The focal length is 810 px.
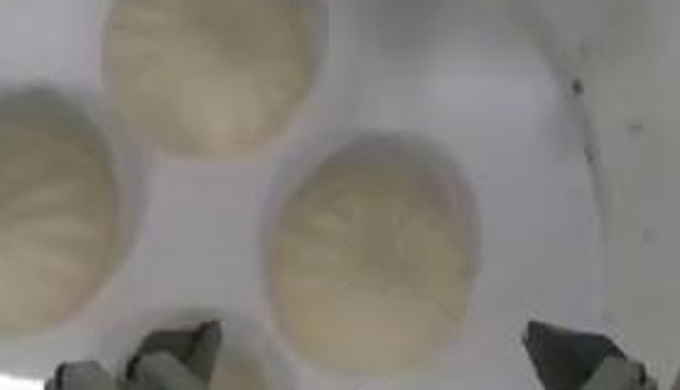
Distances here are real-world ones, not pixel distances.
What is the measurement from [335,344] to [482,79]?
118 millimetres

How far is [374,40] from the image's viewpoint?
0.311m

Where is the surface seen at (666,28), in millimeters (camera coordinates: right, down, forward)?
(135, -69, 330)

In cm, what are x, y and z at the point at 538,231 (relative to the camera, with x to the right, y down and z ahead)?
(7.8, 1.4, 31.9)

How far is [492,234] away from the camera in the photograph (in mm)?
318

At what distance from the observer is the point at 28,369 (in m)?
0.298

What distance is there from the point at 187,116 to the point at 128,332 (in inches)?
3.29

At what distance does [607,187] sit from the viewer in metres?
0.326

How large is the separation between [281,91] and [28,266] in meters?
0.114

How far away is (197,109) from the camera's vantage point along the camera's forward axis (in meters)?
0.304

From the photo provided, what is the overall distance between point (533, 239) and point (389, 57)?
9.2 centimetres

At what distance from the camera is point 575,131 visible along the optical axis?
0.318 m

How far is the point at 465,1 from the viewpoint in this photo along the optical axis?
31.3cm

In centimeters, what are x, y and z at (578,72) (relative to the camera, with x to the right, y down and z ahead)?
(9.7, -5.0, 32.5)

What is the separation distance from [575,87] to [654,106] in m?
0.035

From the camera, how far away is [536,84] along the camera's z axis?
315 millimetres

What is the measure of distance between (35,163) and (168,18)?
0.073 m

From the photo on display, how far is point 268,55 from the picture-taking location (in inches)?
12.06
